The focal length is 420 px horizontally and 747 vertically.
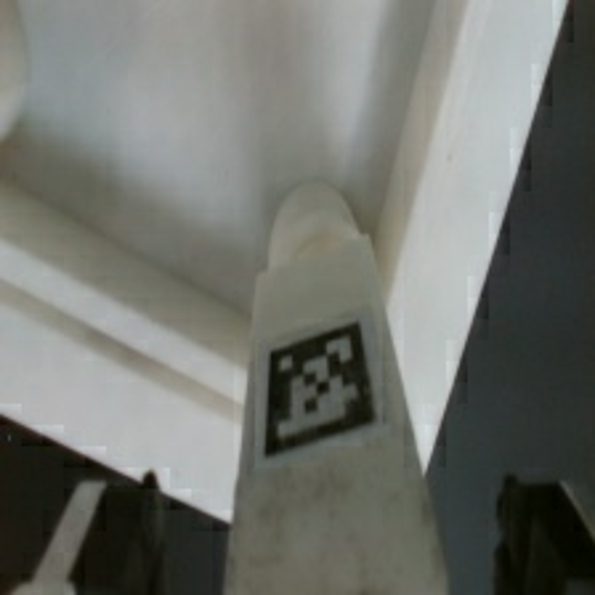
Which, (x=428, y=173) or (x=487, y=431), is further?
(x=487, y=431)

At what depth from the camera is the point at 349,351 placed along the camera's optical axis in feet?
0.284

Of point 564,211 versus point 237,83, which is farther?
point 564,211

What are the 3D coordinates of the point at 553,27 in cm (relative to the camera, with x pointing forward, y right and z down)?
(11.6, 7.0, -4.1)

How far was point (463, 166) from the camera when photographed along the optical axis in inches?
4.81

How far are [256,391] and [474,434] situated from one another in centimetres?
11.8

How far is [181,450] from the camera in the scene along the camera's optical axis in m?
0.129

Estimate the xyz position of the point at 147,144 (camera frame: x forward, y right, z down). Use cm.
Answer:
(13.7, -5.0, -2.7)

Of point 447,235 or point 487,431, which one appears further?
point 487,431

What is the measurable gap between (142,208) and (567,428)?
0.174 m

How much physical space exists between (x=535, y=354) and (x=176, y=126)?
14.4 centimetres

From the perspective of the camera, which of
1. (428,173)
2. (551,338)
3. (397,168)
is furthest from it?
(551,338)

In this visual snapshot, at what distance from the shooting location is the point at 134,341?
12.2 cm

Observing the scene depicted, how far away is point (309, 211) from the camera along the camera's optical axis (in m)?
0.125

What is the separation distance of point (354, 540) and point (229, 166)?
97mm

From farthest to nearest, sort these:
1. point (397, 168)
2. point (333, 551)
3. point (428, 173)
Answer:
point (397, 168) > point (428, 173) > point (333, 551)

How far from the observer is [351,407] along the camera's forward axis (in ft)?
0.253

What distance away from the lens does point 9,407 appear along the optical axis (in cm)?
12.2

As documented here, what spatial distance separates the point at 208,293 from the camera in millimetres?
148

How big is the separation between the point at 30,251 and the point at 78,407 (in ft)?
0.092

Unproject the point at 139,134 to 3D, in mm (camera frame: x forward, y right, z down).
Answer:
(137, -53, -29)

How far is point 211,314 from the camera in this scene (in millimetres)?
140
